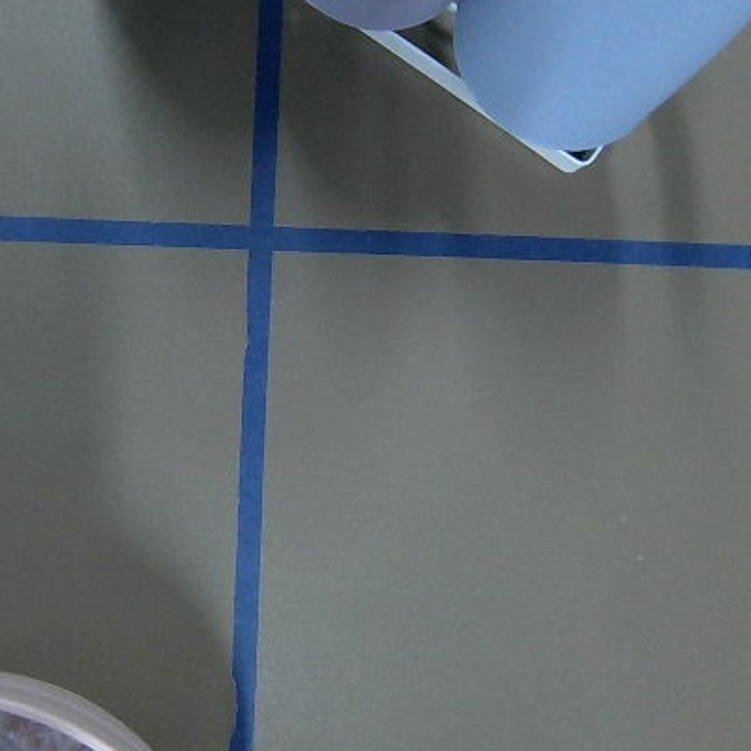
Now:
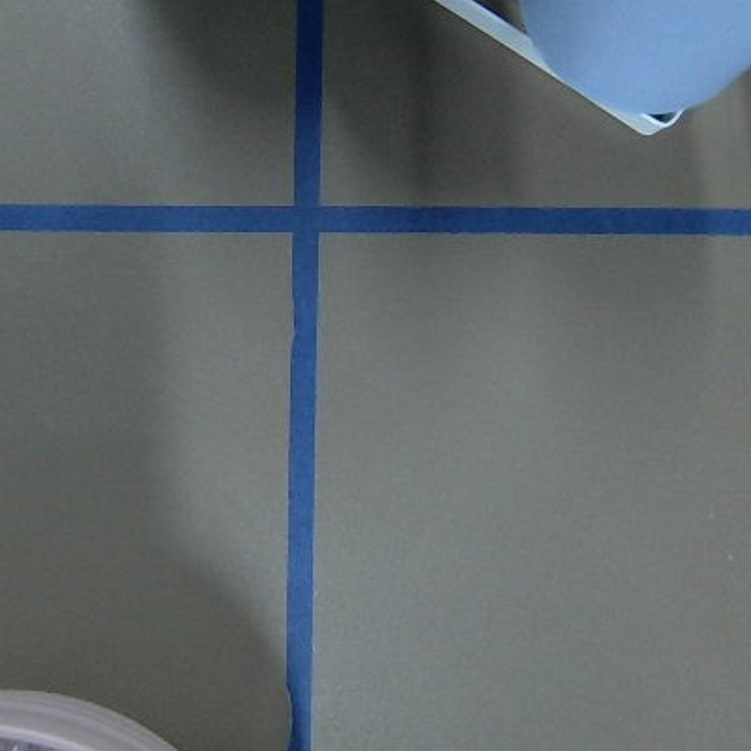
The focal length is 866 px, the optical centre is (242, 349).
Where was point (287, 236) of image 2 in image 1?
[243, 253]
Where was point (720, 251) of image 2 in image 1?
[631, 279]
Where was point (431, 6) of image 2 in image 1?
[377, 49]
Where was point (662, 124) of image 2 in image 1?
[580, 162]
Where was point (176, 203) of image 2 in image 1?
[141, 219]
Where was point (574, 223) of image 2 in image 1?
[502, 249]
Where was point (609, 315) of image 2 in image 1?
[533, 333]
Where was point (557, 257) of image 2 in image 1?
[487, 279]
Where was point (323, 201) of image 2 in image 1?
[277, 222]
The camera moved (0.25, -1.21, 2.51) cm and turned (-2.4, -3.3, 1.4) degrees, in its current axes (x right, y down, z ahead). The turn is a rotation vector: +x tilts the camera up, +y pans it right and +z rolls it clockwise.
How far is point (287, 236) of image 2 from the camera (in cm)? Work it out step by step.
Same point in image 1: (243, 253)
Lens distortion: small
With the camera's turn undone = (243, 253) rotated by (2.4, 3.3, -1.4) degrees = (290, 215)
Shift in y = 215 − 236 = -21 px
Pixels from centre = 215 − 349 = -134 px
Depth = (focal length × move down − pixels from centre × move ahead) / shift = (866 × (-1.21) − (-134) × 2.51) / (-21) = (-1047.86 − (-336.34)) / (-21) = -711.52 / (-21) = 33.9 cm
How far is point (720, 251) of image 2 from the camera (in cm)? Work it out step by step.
Same point in image 1: (631, 279)
Lens distortion: small
With the camera's turn undone = (631, 279) rotated by (2.4, 3.3, -1.4) degrees = (692, 229)
Shift in x = 692 − 720 = -28 px
Pixels from centre = 692 − 242 = 450 px
Depth = (focal length × move right − pixels from centre × move ahead) / shift = (866 × 0.25 − 450 × 2.51) / (-28) = (216.5 − 1129.5) / (-28) = -913 / (-28) = 32.6 cm
